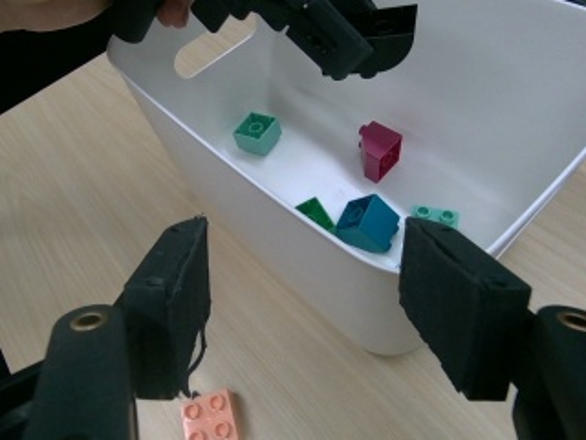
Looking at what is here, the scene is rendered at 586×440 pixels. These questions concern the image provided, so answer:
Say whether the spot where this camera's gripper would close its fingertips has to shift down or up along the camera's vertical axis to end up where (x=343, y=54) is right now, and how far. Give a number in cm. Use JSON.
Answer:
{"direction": "up", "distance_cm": 8.7}

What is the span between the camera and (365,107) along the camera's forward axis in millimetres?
365

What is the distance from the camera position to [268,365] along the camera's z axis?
27.3 centimetres

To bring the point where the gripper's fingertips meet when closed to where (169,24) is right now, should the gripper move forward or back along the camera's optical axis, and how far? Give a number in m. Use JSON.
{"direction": "forward", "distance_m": 0.104}

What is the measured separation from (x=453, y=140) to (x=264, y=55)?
17.8 cm

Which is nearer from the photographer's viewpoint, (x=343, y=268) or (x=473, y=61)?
(x=343, y=268)

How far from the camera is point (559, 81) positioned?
0.231 metres

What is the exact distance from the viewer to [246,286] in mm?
306

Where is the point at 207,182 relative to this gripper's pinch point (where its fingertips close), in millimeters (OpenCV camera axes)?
(-57, -30, 139)

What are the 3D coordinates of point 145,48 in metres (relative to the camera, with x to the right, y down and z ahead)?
(-0.104, -0.120, 0.273)

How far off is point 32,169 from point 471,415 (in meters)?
0.449

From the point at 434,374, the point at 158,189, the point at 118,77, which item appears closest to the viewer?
the point at 434,374

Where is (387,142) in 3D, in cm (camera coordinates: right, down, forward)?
(7.4, -6.2, 32.0)

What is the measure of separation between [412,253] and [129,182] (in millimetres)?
341

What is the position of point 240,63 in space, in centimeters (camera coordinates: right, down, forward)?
(-4.5, -13.6, 34.2)

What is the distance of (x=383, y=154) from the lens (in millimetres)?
314

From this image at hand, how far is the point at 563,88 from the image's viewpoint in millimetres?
231

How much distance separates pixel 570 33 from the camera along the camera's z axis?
0.214 meters

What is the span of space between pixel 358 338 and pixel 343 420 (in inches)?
2.14

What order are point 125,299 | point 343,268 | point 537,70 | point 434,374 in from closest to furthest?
point 125,299 < point 343,268 < point 537,70 < point 434,374

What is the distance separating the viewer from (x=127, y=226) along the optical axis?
1.148 feet

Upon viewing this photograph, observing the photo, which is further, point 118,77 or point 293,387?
point 118,77

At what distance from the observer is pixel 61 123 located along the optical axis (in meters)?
0.438

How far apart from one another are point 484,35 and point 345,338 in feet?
0.699

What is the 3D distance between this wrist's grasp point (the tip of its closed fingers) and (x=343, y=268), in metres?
0.055

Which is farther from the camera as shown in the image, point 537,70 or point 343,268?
point 537,70

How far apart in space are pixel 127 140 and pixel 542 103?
1.195ft
